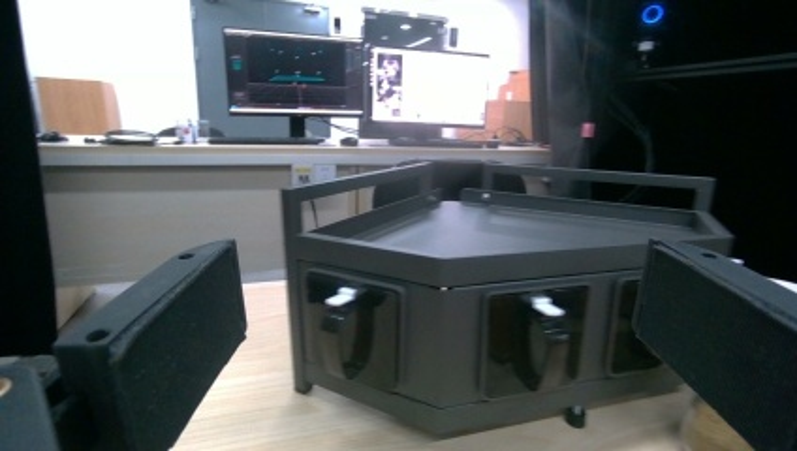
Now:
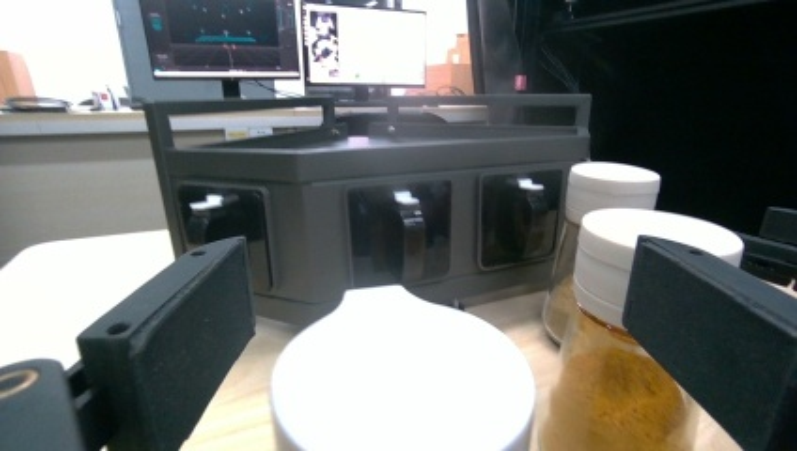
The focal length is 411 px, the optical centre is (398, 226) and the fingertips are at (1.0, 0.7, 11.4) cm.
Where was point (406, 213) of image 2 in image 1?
[550, 325]
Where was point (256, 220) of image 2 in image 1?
[376, 308]
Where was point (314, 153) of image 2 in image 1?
[458, 258]
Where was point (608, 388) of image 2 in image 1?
out of view
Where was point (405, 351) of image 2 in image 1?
out of view
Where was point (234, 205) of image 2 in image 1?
[362, 297]
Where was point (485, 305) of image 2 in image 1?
[605, 408]
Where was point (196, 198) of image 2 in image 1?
[330, 291]
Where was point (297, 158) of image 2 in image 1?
[441, 263]
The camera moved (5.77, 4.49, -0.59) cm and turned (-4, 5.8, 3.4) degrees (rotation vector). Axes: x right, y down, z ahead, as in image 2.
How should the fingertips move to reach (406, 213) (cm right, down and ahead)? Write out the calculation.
Same point in image 1: (550, 325)
Lens distortion: small
Without the rotation = (550, 325) rotated by (4, -5.8, -3.4) degrees = (507, 285)
Disparity in x = 507 - 406 = 101 px
Pixels from centre = 507 - 398 = 109 px
Depth = (focal length * move right - pixels from centre * move ahead) / disparity = (411 * 5.77 - 109 * (-0.59)) / 101 = (2371.47 - (-64.31)) / 101 = 2435.78 / 101 = 24.1 cm
Right of the camera = (x - centre x) * depth / focal length = (406 - 398) * 24.1 / 411 = 0.5 cm
Down from the camera = (y - centre y) * depth / focal length = (213 - 226) * 24.1 / 411 = -0.8 cm
Offset = (right, down, depth) - fingertips = (0.5, -0.8, 24.1) - (1.0, 0.7, 11.4) = (-0.5, -1.5, 12.7) cm
Would the fingertips close on that exact spot? no
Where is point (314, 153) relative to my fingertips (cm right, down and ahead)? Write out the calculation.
Same point in image 1: (458, 258)
Lens distortion: small
Without the rotation = (458, 258) rotated by (4, -5.8, -3.4) degrees = (417, 227)
Disparity in x = 417 - 314 = 103 px
Pixels from centre = 417 - 398 = 19 px
Depth = (focal length * move right - pixels from centre * move ahead) / disparity = (411 * 5.77 - 19 * (-0.59)) / 103 = (2371.47 - (-11.21)) / 103 = 2382.68 / 103 = 23.1 cm
Right of the camera = (x - centre x) * depth / focal length = (314 - 398) * 23.1 / 411 = -4.7 cm
Down from the camera = (y - centre y) * depth / focal length = (153 - 226) * 23.1 / 411 = -4.1 cm
Offset = (right, down, depth) - fingertips = (-4.7, -4.1, 23.1) - (1.0, 0.7, 11.4) = (-5.7, -4.8, 11.7) cm
Would the fingertips close on that exact spot? no
